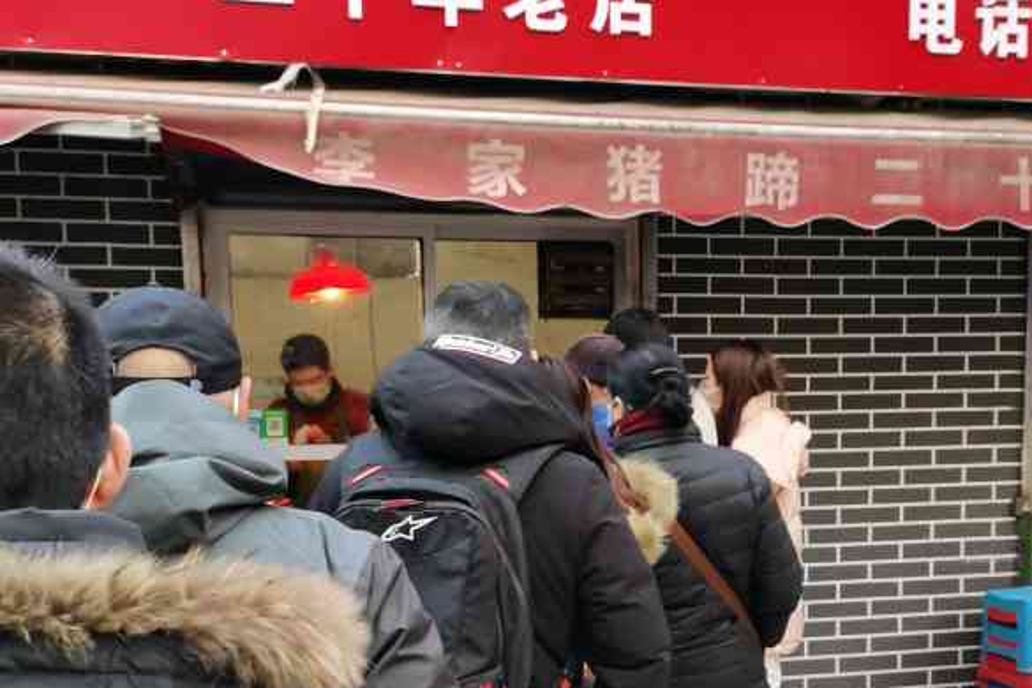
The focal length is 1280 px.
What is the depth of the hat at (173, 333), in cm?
161.5
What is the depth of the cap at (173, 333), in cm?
161.5
